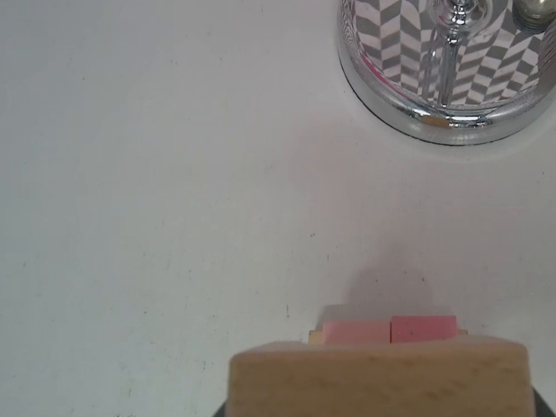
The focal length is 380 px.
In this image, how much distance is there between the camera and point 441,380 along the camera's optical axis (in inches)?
2.65

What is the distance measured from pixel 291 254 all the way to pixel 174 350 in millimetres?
73

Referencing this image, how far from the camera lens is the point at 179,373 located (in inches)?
8.18

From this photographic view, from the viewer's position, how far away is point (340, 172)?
216 mm

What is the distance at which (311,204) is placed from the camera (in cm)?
21.5

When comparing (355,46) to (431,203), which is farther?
(355,46)

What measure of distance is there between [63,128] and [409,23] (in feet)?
0.73

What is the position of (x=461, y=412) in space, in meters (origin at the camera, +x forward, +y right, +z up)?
(0.065, 0.034, -0.036)

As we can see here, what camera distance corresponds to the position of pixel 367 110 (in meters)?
0.22

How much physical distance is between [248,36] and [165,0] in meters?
0.07

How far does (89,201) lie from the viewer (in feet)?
0.83

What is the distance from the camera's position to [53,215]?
25.6cm

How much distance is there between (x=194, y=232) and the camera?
0.752ft

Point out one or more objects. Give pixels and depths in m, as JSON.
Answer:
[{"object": "tan wood block", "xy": [381, 399], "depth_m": 0.070}]

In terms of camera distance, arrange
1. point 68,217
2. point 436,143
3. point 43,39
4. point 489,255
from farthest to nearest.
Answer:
point 43,39 → point 68,217 → point 436,143 → point 489,255

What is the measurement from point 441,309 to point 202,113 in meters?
0.18

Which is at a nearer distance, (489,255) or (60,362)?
(489,255)

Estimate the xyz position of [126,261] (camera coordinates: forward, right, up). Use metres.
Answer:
(0.235, -0.077, -0.028)
